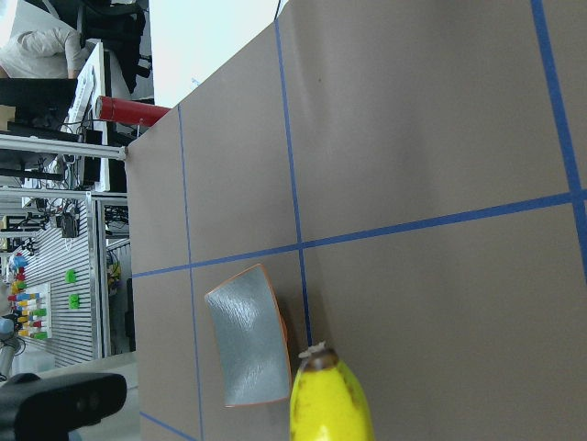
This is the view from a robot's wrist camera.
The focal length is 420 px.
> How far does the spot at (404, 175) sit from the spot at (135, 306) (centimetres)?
102.1
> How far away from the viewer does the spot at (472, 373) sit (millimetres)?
471
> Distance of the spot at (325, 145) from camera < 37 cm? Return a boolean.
False
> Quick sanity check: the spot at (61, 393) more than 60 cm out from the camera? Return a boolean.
False
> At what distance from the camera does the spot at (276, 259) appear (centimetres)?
74.7
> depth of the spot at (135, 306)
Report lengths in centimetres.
128.6
